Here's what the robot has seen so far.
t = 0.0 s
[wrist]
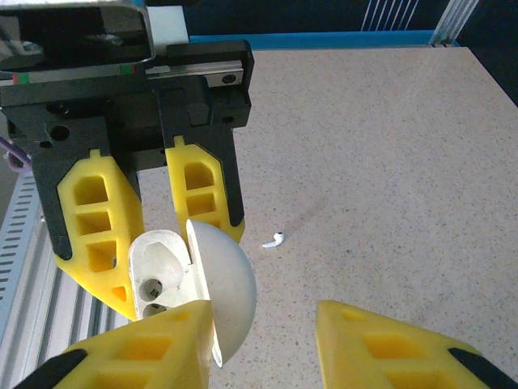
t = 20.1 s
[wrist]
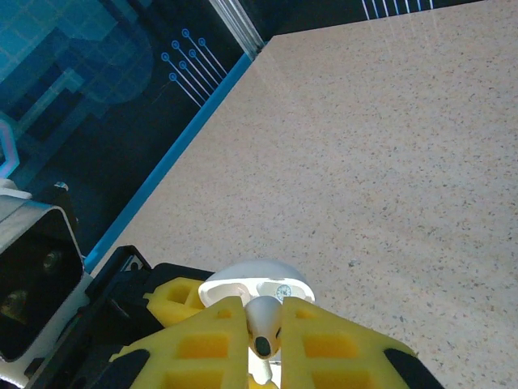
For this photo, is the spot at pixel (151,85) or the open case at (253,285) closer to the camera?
the open case at (253,285)
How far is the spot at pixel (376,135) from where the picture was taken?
approximately 41.2 centimeters
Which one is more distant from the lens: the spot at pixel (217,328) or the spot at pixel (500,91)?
the spot at pixel (500,91)
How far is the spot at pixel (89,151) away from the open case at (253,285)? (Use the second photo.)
approximately 63.2 centimeters
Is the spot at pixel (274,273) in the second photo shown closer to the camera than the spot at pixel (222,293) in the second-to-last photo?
no
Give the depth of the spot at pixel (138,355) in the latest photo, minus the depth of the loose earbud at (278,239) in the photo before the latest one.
-35.6 centimeters
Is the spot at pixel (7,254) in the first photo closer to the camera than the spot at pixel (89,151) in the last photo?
yes
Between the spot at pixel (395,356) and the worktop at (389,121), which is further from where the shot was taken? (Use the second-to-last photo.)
the worktop at (389,121)
